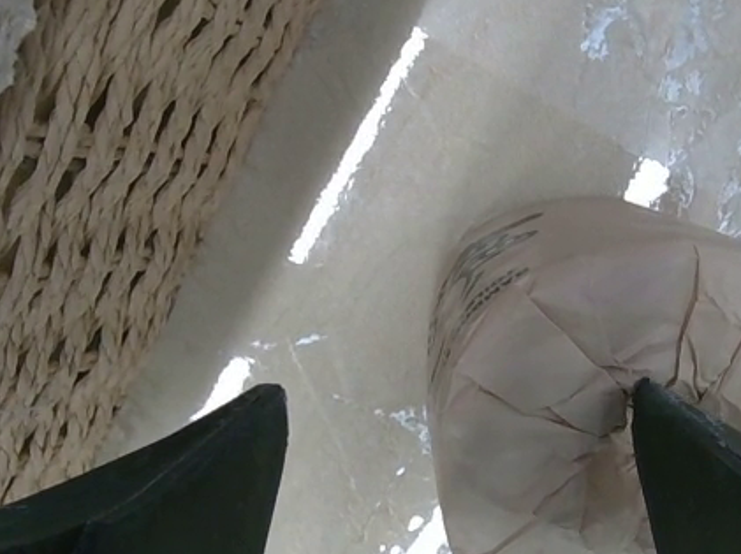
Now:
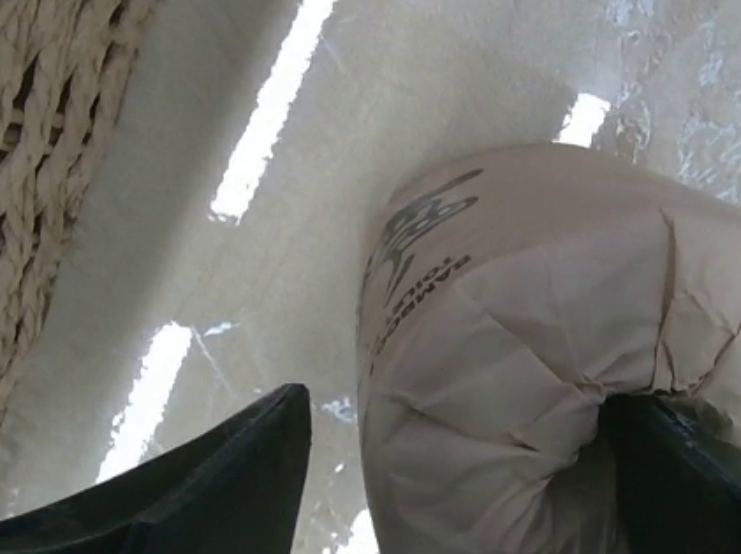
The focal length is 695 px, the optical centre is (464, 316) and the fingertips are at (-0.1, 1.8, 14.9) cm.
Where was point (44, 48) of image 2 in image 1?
[206, 102]
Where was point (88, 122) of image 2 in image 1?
[225, 160]
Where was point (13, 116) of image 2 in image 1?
[179, 153]
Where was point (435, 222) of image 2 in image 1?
[501, 249]
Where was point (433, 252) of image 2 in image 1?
[499, 267]
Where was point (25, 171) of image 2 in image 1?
[177, 197]
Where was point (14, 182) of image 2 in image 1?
[168, 204]
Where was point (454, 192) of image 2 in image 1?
[519, 228]
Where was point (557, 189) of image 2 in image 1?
[604, 225]
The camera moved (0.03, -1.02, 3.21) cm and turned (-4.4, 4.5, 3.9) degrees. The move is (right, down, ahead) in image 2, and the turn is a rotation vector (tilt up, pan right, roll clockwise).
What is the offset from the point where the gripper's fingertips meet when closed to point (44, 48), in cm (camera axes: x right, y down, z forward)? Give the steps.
Same point in image 1: (206, 102)
Lens distortion: small
With the camera's turn undone = (206, 102) rotated by (4.4, -4.5, -3.9) degrees = (117, 55)
Parallax in x = 117 - 44 = 73 px
Pixels from centre = 117 - 464 = -347 px
Depth = (focal length × move right - pixels from centre × move ahead) / parallax = (695 × 0.03 - (-347) × 3.21) / 73 = (20.85 - (-1113.87)) / 73 = 1134.72 / 73 = 15.5 cm
Right of the camera ≈ -9.5 cm
Down from the camera ≈ -6.1 cm
From the fingertips = (right, down, depth) - fingertips = (-9.5, -6.1, 15.5) - (-0.1, 1.8, 14.9) = (-9.4, -7.9, 0.6) cm
Between the fingers? no
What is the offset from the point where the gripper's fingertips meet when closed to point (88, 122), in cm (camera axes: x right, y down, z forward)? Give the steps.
Same point in image 1: (225, 160)
Lens distortion: small
With the camera's turn undone = (225, 160) rotated by (4.4, -4.5, -3.9) degrees = (144, 116)
Parallax in x = 144 - 88 = 56 px
Pixels from centre = 144 - 464 = -320 px
Depth = (focal length × move right - pixels from centre × move ahead) / parallax = (695 × 0.03 - (-320) × 3.21) / 56 = (20.85 - (-1027.2)) / 56 = 1048.05 / 56 = 18.7 cm
Right of the camera = (x - centre x) × depth / focal length = (88 - 464) × 18.7 / 695 = -10.1 cm
Down from the camera = (y - centre y) × depth / focal length = (122 - 316) × 18.7 / 695 = -5.2 cm
From the fingertips = (right, down, depth) - fingertips = (-10.1, -5.2, 18.7) - (-0.1, 1.8, 14.9) = (-10.0, -7.0, 3.8) cm
Between the fingers? no
